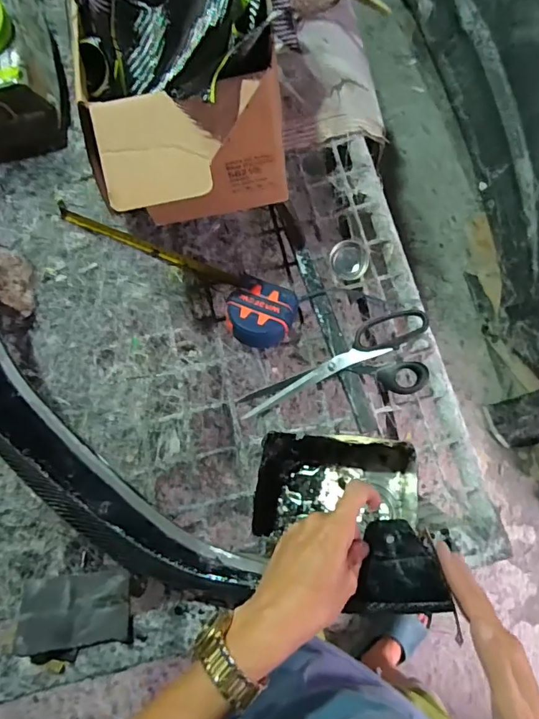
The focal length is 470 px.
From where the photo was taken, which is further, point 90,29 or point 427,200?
point 427,200

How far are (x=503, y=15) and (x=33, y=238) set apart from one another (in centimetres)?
143.3

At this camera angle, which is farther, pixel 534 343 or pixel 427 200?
pixel 427 200

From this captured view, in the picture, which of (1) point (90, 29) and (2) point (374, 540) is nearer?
(2) point (374, 540)

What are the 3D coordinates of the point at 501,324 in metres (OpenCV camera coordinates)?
(0.681, -0.102, 1.344)

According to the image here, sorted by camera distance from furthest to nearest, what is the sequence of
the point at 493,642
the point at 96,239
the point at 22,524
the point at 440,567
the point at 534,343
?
the point at 534,343 → the point at 96,239 → the point at 22,524 → the point at 440,567 → the point at 493,642

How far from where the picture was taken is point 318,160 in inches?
26.57

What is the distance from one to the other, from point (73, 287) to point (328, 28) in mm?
547

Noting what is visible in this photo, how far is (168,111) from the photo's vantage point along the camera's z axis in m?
0.436

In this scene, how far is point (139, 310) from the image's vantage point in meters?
0.623

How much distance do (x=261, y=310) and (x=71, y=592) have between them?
1.232ft

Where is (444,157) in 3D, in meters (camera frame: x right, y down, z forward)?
(0.567, -0.655, 1.498)

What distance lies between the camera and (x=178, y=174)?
0.438 metres

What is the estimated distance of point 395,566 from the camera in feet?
1.352

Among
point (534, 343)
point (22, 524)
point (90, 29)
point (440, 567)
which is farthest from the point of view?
point (534, 343)

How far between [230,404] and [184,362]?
8.1 cm

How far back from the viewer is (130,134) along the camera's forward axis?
445mm

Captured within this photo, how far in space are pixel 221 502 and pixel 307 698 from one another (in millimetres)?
206

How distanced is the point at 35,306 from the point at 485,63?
4.454ft

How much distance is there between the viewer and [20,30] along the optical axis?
619 millimetres

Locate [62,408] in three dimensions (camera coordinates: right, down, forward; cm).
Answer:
(-25.6, 6.0, 59.0)

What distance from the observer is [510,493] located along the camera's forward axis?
4.263 feet

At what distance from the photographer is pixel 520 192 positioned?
1224mm
